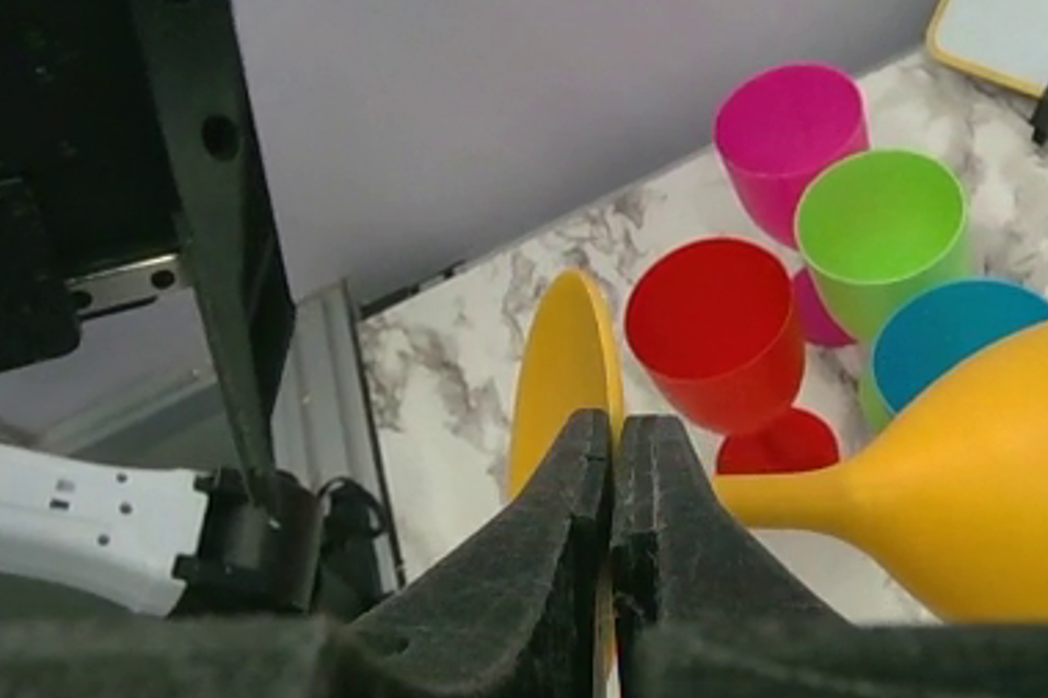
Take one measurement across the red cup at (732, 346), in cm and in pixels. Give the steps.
Actual size ≈ 9.8 cm
Endpoints: (670, 252), (779, 415)
Apparent size = sqrt((779 - 670)^2 + (415 - 252)^2) = 196 px
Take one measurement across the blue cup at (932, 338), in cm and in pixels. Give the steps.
Actual size ≈ 8.2 cm
Endpoints: (863, 380), (1019, 286)
Apparent size = sqrt((1019 - 863)^2 + (380 - 286)^2) = 182 px
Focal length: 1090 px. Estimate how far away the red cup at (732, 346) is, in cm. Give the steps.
Distance from the camera = focal length * actual size / apparent size = 1090 * 9.8 / 196 = 54.5 cm
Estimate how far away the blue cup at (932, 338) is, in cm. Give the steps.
Distance from the camera = focal length * actual size / apparent size = 1090 * 8.2 / 182 = 49.1 cm
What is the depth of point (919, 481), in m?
0.174
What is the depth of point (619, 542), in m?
0.099
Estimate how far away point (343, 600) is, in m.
0.627
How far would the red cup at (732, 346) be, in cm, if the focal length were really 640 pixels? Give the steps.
Distance from the camera = focal length * actual size / apparent size = 640 * 9.8 / 196 = 32.0 cm
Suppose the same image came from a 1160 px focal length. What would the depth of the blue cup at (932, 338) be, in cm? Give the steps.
Distance from the camera = focal length * actual size / apparent size = 1160 * 8.2 / 182 = 52.3 cm
